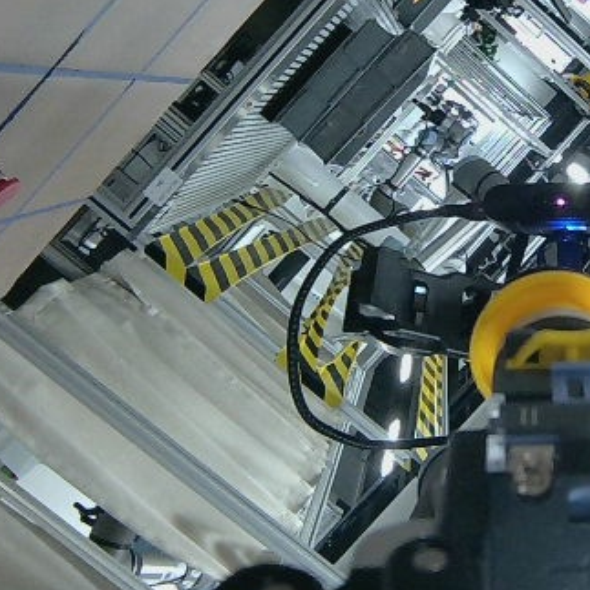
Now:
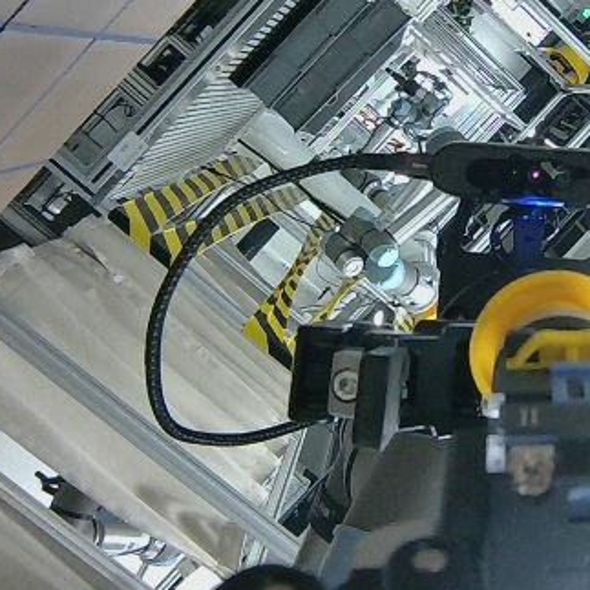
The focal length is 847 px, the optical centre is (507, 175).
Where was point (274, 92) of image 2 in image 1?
[305, 125]
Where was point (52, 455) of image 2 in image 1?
[90, 486]
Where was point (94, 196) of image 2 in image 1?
[130, 231]
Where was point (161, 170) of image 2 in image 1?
[194, 205]
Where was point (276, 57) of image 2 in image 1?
[306, 92]
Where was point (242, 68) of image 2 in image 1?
[272, 103]
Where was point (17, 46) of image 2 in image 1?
[62, 90]
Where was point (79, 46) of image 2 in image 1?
[119, 87]
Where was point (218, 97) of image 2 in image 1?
[250, 132]
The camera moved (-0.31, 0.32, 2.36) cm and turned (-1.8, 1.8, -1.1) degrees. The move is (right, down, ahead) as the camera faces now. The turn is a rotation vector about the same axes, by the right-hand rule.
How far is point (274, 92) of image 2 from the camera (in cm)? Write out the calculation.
Match in image 1: (305, 125)
Lens distortion: small
Without the rotation = (305, 125) rotated by (1.8, -1.8, 1.1) degrees = (277, 94)
Disparity in x = 277 - 274 = 3 px, too small to triangulate
Depth ≈ 212.4 cm
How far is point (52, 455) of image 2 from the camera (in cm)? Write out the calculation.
Match in image 1: (90, 486)
Lens distortion: small
Without the rotation = (90, 486) rotated by (1.8, -1.8, 1.1) degrees = (55, 453)
Disparity in x = 55 - 52 = 3 px, too small to triangulate
Depth ≈ 199.5 cm
